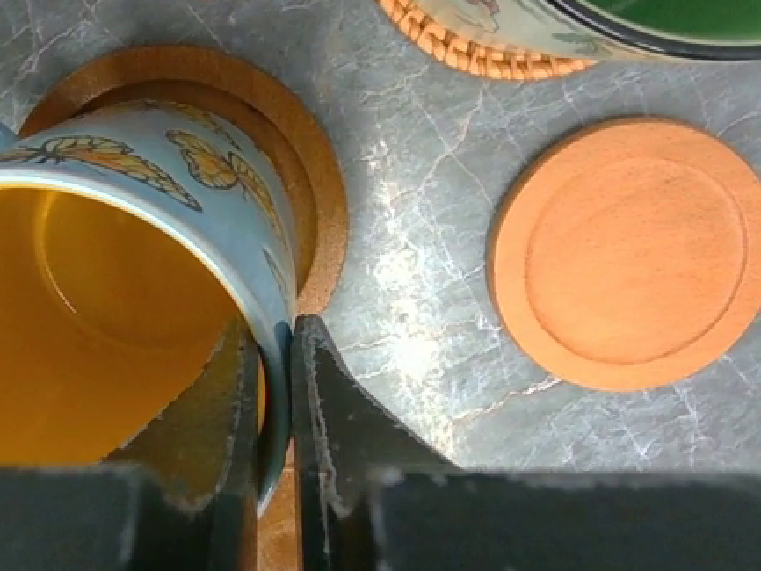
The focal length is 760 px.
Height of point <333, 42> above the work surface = 0 mm
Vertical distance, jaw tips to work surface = 101 mm
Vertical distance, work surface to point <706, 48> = 117 mm
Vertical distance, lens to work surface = 241 mm
